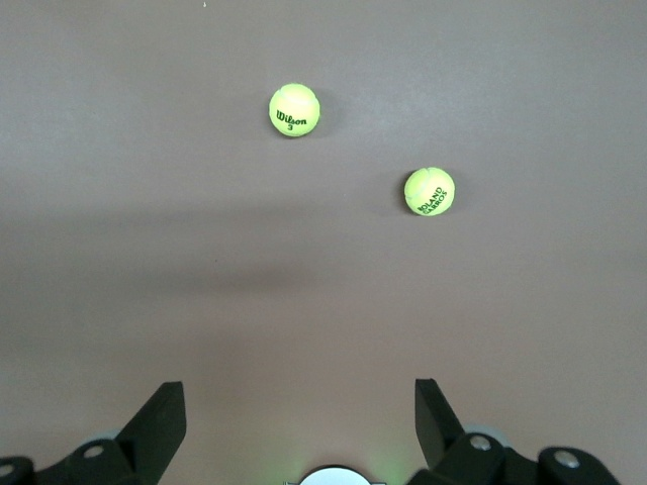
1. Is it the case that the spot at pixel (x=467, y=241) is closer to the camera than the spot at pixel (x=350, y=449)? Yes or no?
Yes
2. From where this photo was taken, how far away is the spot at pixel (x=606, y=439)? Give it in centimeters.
67.8
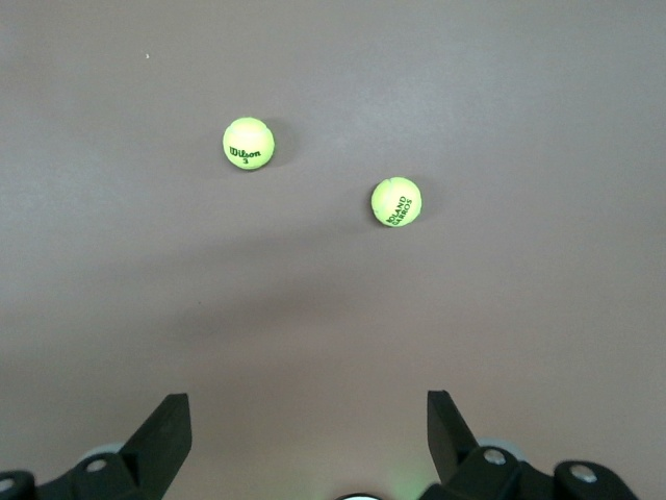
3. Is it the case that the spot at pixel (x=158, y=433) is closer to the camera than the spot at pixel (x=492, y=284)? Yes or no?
Yes
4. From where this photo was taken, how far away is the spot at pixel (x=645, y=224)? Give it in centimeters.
59.3
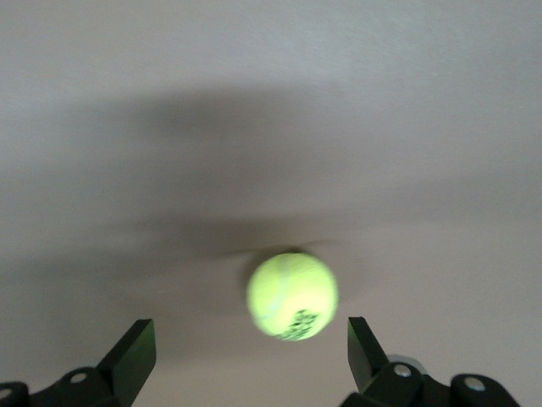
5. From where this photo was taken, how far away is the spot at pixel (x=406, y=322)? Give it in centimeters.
31.4
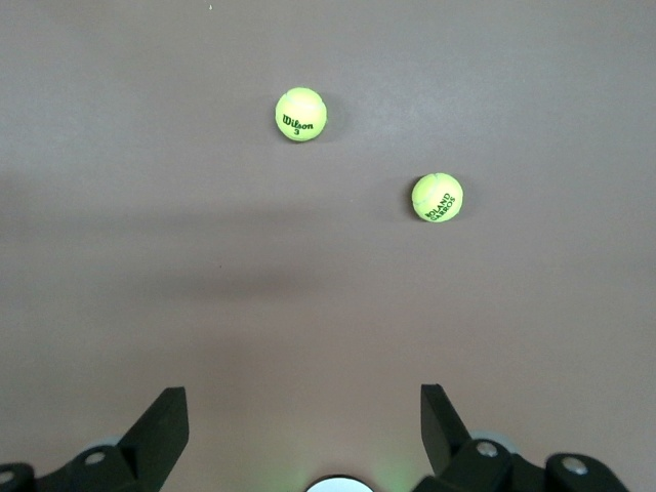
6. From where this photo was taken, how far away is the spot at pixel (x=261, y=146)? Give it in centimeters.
57.0
